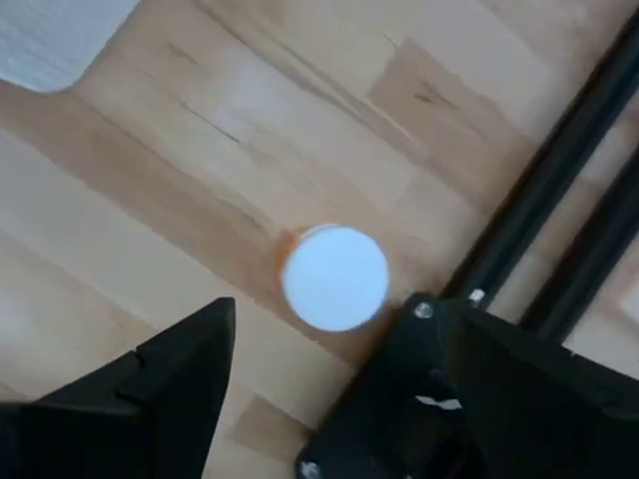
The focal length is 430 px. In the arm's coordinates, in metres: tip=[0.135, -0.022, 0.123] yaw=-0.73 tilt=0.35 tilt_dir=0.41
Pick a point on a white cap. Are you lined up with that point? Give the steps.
White cap: pixel (337, 265)
Where the gripper would land: (296, 278)
Offset right in the image ≈ 0.018 m
Offset up in the image ≈ 0.005 m
Image right, in the arm's axes = (cos(yaw), sin(yaw)) = (cos(-0.73), sin(-0.73)) = (0.745, -0.667)
Image up, in the arm's axes = (-sin(yaw), cos(yaw)) = (0.667, 0.745)
Move = offset right × image right + offset up × image up = 0.018 × (0.745, -0.667) + 0.005 × (0.667, 0.745) = (0.017, -0.008) m
New position = tip + move = (0.135, -0.022) + (0.017, -0.008) = (0.152, -0.030) m
Length of the move = √(0.017² + (-0.008)²) = 0.019 m
Lined up (within 0.02 m)? 0.019 < 0.02, so yes
